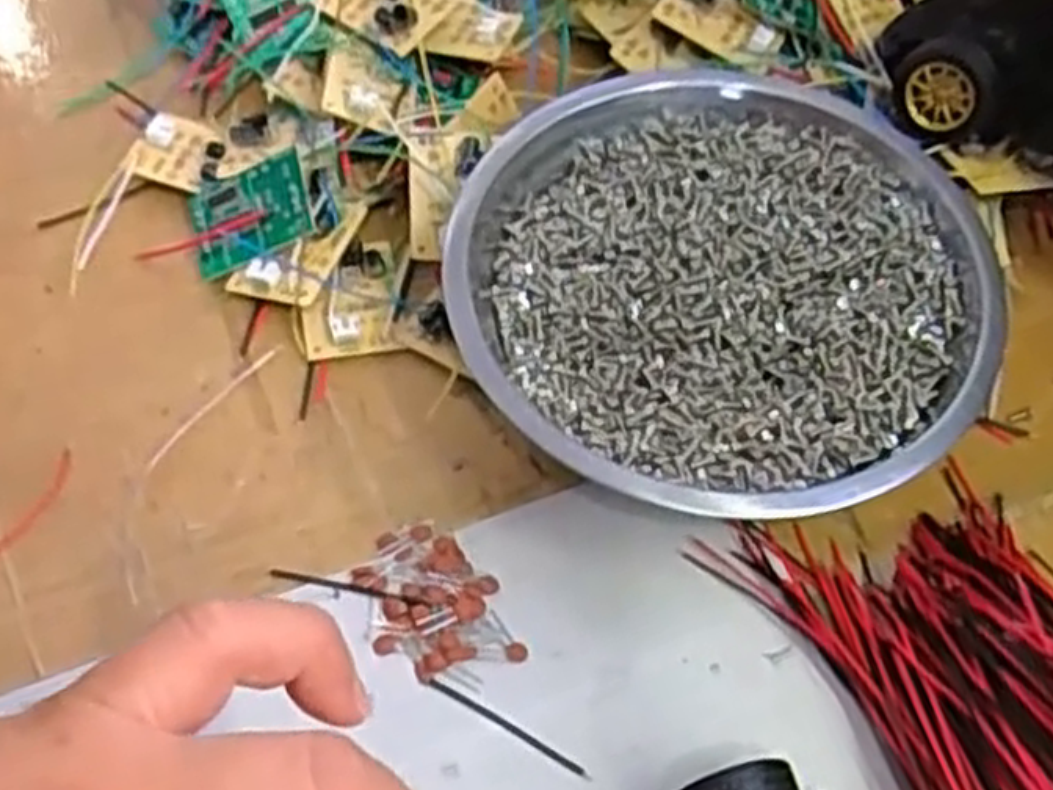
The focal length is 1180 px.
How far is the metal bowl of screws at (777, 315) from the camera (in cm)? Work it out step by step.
Edges: (441, 287), (1005, 287)
True size ≈ 15.9 cm
Apparent size = 1005 - 441 = 564 px
Depth = focal length · true size / apparent size = 1180 · 15.9 / 564 = 33.3 cm
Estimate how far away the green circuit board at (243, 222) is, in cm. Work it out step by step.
Edges: (195, 233), (308, 189)
True size ≈ 3.6 cm
Apparent size = √((308 - 195)² + (233 - 189)²) = 121 px
Depth = focal length · true size / apparent size = 1180 · 3.6 / 121 = 35.1 cm
